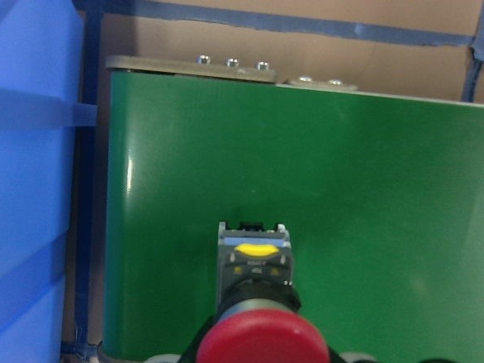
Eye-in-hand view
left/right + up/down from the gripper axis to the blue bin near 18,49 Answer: Left: 94 mm, up: 118 mm
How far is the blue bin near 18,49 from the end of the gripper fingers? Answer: About 151 mm
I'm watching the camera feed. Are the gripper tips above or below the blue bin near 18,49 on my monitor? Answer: Below
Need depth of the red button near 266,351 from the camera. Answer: About 108 mm
